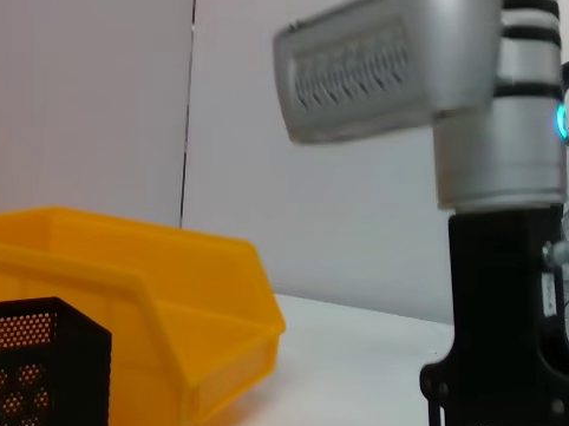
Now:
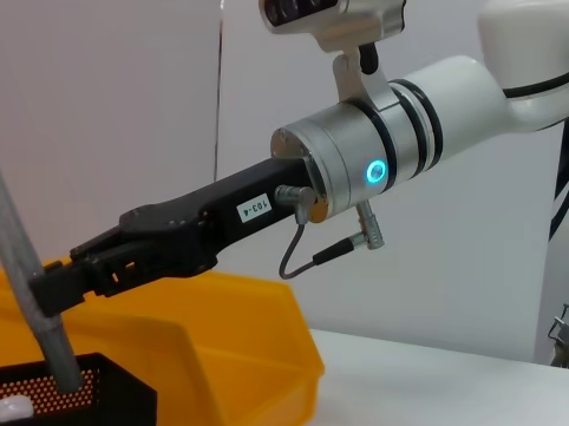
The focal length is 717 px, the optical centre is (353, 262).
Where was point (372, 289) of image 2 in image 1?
[340, 257]
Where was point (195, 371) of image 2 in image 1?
[154, 319]
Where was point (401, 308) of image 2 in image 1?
[369, 276]
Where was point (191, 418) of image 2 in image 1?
[150, 366]
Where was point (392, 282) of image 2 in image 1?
[360, 250]
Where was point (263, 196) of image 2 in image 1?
moved
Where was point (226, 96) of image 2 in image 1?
[198, 58]
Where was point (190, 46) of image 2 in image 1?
[163, 5]
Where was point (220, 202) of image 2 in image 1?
moved
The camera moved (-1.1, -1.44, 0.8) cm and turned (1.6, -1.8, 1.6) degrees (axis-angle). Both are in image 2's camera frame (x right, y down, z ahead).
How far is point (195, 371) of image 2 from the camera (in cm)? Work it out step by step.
Same point in image 1: (154, 319)
Lens distortion: small
Corrected for the turn = (154, 319) rotated by (-1.6, 1.8, -1.6) degrees = (179, 344)
Disparity in y = 344 - 371 = -27 px
Pixels from centre = 344 - 262 = 82 px
Depth = (focal length * move down - pixels from centre * move ahead) / disparity = (717 * (-1.44) - 82 * 0.8) / (-27) = (-1032.48 - 65.6) / (-27) = -1098.08 / (-27) = 40.7 cm
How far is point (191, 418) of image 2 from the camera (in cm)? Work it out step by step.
Same point in image 1: (150, 366)
Lens distortion: small
Corrected for the turn = (150, 366) rotated by (-1.6, 1.8, -1.6) degrees = (176, 391)
Disparity in y = 391 - 418 = -27 px
Pixels from centre = 391 - 262 = 129 px
Depth = (focal length * move down - pixels from centre * move ahead) / disparity = (717 * (-1.44) - 129 * 0.8) / (-27) = (-1032.48 - 103.2) / (-27) = -1135.68 / (-27) = 42.1 cm
